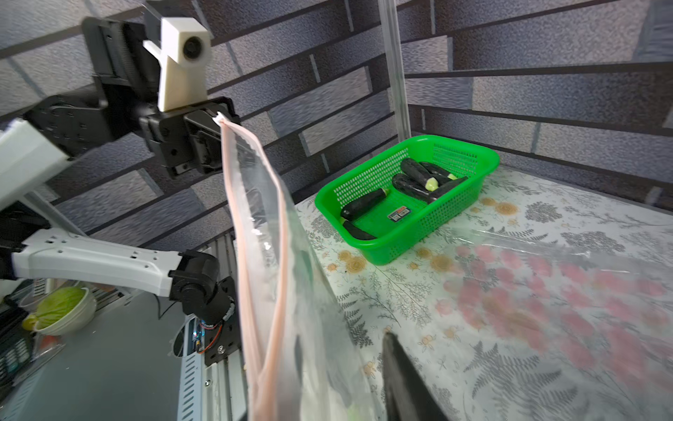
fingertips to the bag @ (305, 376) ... 2.1 cm
